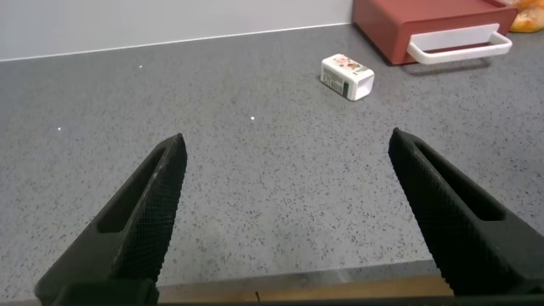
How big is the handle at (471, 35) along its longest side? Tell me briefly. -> Physically, the handle at (471, 35) is about 0.154 m in length.
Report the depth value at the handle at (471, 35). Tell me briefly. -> In camera coordinates, the handle at (471, 35) has a depth of 0.459 m.
